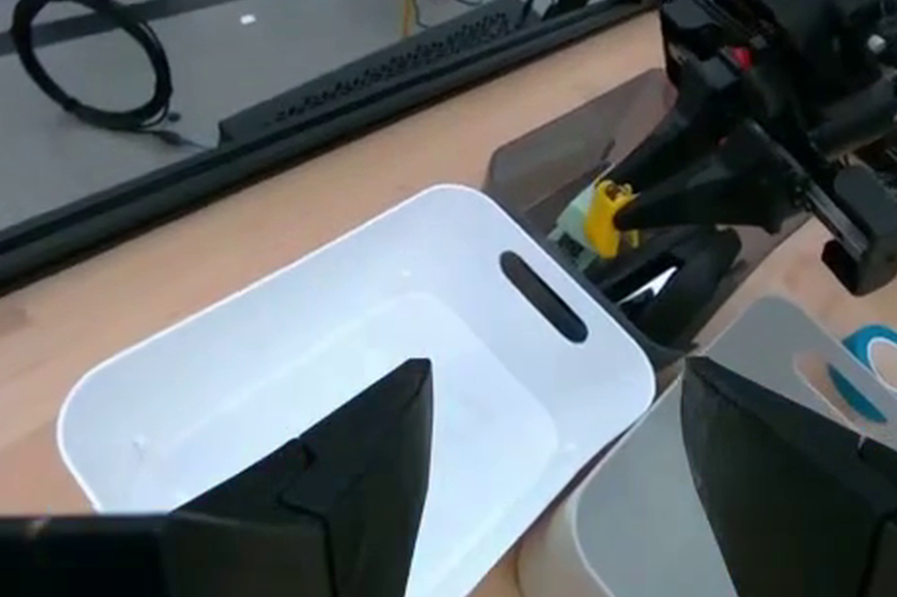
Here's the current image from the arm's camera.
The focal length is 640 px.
- Robot, is the blue tape under 0.2m from your finger tips? (Y/N)
- N
